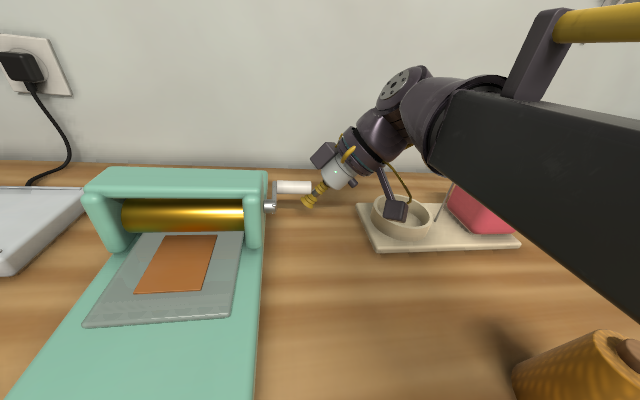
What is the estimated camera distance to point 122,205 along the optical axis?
0.261 m

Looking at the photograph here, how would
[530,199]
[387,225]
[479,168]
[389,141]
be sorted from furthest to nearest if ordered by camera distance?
[387,225]
[389,141]
[479,168]
[530,199]

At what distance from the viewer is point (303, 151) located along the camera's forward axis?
0.543 meters

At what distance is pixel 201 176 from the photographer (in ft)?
0.876

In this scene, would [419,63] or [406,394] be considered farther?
[419,63]

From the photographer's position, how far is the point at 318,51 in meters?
0.437

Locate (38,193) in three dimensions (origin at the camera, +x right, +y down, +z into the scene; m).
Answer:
(-0.405, -0.009, 0.342)

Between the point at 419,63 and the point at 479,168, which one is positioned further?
the point at 419,63

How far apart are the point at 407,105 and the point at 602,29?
12.4cm

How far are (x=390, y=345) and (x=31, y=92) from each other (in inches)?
25.68

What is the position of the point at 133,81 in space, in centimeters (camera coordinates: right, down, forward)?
(-33.1, -21.0, 42.2)

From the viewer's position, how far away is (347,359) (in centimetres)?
23.3

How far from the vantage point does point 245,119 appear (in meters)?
0.486

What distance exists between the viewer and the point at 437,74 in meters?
0.491

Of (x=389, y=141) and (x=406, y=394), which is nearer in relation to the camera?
(x=406, y=394)

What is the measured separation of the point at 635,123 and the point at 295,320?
281 mm

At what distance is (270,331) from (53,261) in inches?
11.06

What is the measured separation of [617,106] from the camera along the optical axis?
0.598m

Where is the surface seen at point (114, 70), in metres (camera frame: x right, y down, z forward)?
(-0.354, -0.223, 0.409)

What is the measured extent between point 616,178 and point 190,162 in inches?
23.17

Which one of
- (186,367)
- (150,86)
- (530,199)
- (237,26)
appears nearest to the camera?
(530,199)

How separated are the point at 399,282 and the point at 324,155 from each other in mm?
198

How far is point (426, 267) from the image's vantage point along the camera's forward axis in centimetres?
34.5
